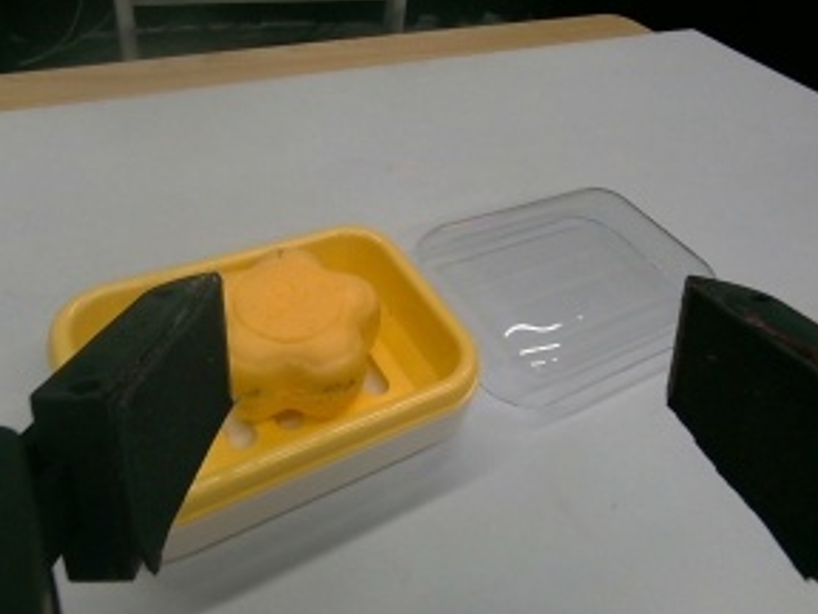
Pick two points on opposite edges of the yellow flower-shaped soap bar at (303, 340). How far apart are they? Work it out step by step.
True size ≈ 5.8 cm
Endpoints: (300, 250), (307, 412)
Size in the image = √((307 − 300)² + (412 − 250)²) = 162 px
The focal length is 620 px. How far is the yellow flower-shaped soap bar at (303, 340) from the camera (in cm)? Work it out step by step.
Distance = focal length × true size ÷ size in the image = 620 × 5.8 ÷ 162 = 22.2 cm
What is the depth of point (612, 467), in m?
0.23
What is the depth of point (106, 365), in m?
0.07
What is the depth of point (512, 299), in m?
0.29
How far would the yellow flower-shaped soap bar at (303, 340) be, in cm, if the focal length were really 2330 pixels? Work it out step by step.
Distance = focal length × true size ÷ size in the image = 2330 × 5.8 ÷ 162 = 83.4 cm
